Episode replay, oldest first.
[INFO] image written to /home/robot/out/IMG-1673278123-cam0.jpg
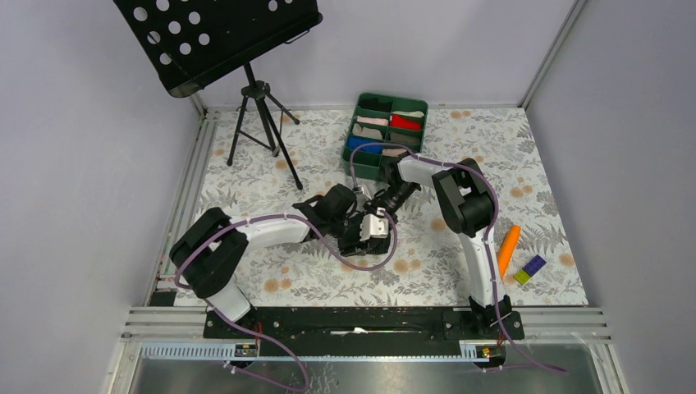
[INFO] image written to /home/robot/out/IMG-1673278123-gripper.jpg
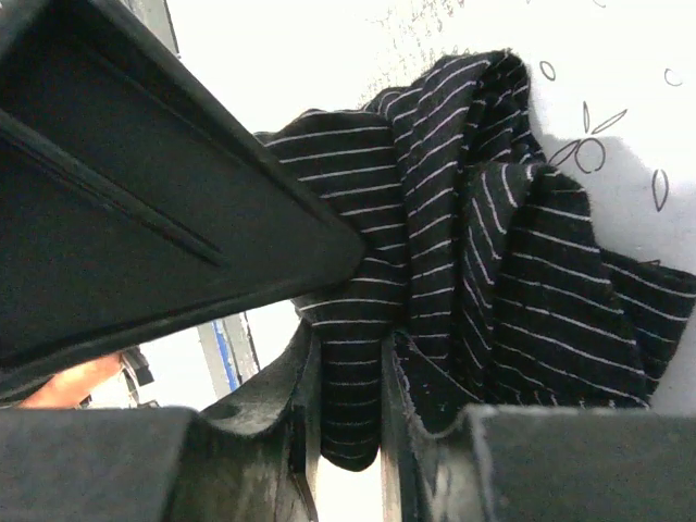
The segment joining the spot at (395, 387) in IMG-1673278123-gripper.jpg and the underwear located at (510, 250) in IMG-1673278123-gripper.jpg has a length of 4 centimetres.
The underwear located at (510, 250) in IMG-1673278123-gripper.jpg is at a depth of 11 centimetres.
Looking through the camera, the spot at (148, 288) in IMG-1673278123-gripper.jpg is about 10 centimetres away.
